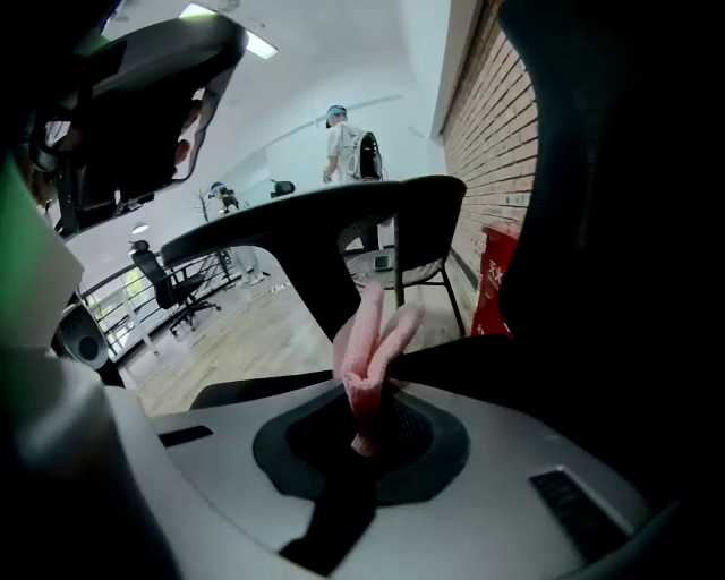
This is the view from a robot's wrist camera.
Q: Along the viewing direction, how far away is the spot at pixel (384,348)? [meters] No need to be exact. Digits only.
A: 0.10
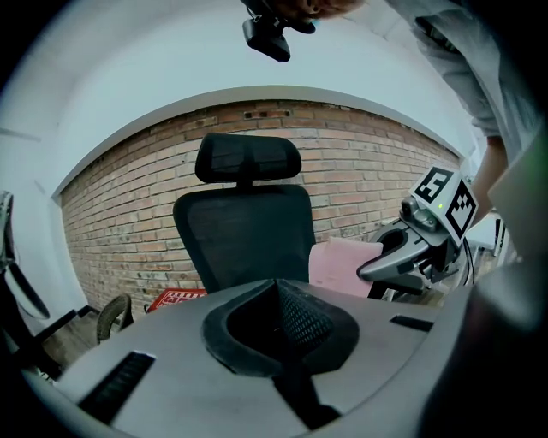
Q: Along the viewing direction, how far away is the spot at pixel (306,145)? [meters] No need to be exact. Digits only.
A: 0.60
